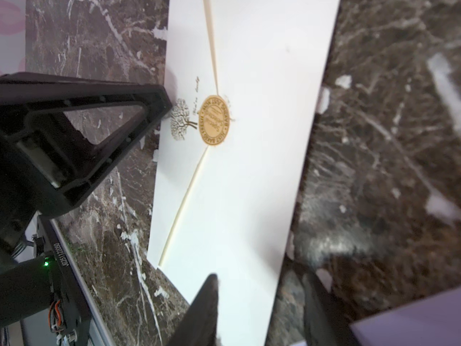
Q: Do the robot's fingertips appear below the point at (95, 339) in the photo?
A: no
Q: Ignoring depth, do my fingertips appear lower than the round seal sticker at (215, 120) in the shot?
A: yes
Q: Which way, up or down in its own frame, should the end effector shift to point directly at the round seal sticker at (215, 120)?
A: up
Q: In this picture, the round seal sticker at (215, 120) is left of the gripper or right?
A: left
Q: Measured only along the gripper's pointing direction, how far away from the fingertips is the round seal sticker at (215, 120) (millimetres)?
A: 61
